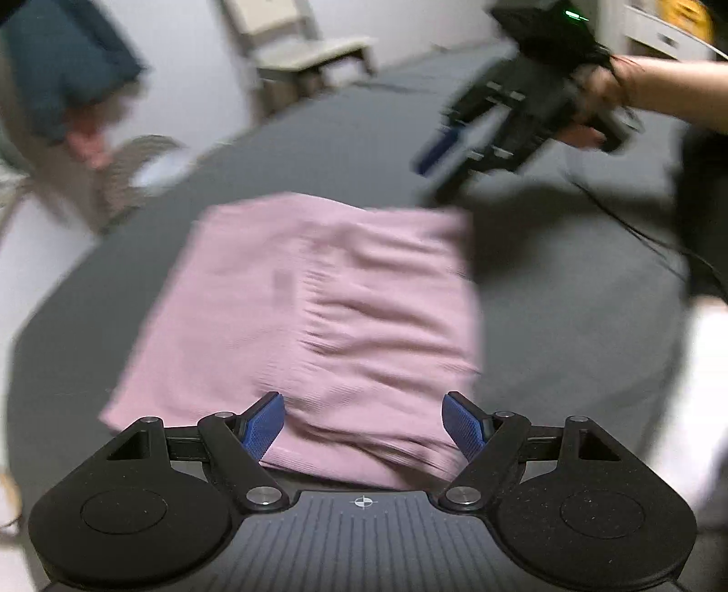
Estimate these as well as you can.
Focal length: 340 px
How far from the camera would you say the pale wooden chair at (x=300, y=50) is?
About 109.4 centimeters
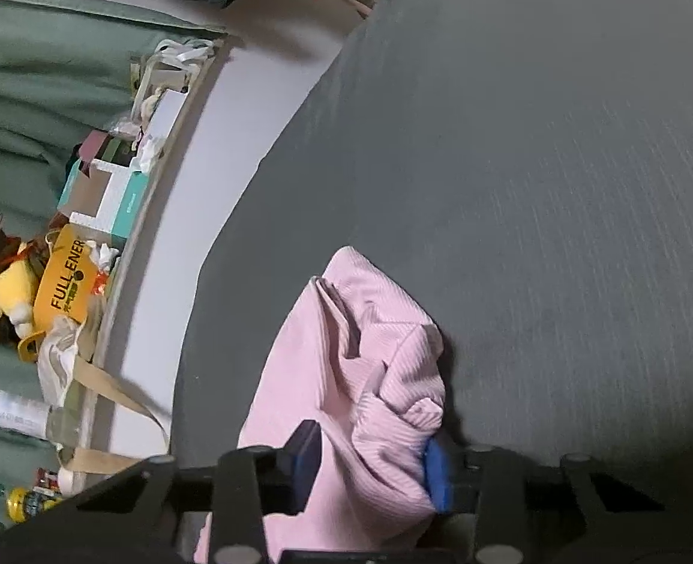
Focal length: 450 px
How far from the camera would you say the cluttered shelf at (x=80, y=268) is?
About 97.8 centimeters
